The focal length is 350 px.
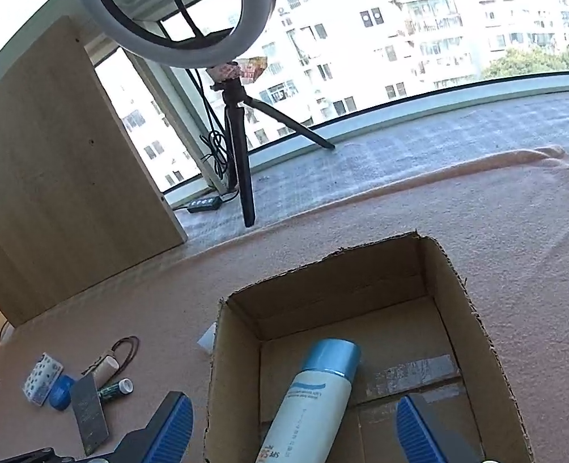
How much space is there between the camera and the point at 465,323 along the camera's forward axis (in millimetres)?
187

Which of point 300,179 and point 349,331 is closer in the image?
point 349,331

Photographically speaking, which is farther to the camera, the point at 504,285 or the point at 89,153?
the point at 89,153

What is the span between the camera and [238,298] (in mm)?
270

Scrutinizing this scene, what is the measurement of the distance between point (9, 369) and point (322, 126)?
2.499 ft

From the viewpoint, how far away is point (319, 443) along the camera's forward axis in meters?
0.177

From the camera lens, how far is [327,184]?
1.539 ft

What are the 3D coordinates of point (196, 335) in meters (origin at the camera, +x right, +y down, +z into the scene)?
(-0.093, 0.106, 0.346)

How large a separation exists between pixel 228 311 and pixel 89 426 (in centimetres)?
22.4

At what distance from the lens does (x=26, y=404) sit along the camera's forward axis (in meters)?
0.393

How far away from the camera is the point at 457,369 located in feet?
0.672

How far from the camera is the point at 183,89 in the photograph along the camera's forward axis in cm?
49.4

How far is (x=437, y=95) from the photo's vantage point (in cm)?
53.5

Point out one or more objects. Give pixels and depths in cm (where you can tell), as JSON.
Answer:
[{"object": "ring-light tripod", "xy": [235, 133]}, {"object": "box", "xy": [489, 357], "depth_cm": 15.1}]

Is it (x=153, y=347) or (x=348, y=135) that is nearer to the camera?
(x=153, y=347)

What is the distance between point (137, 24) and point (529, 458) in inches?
22.17

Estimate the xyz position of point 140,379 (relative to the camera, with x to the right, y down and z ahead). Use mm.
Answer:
(-158, 153, 331)

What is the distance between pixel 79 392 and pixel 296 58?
56.7 cm
